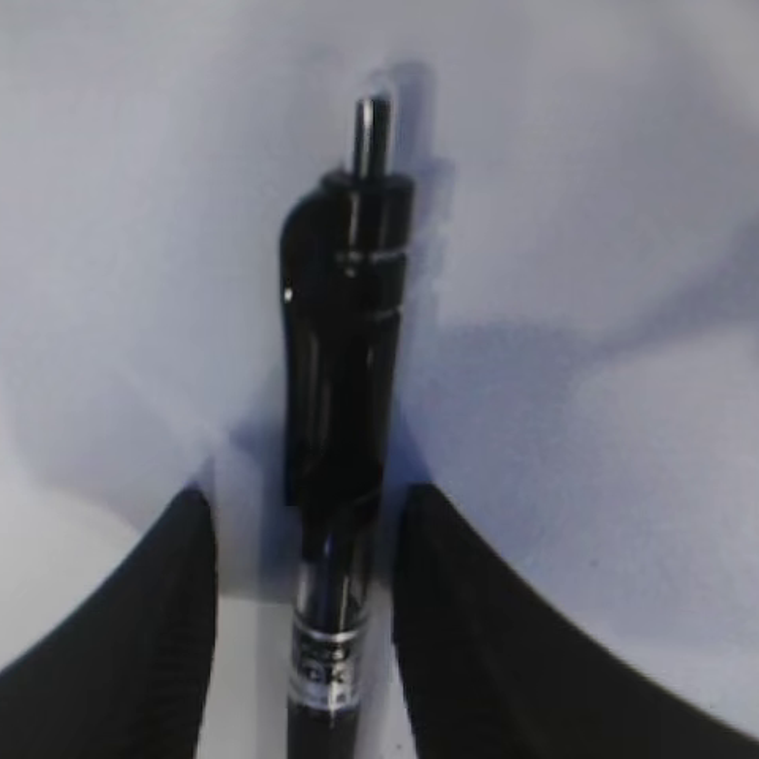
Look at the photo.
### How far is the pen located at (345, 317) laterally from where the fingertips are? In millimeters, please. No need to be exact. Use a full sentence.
To be in line with the pen located at (345, 317), the fingertips should slide 5 millimeters to the right.

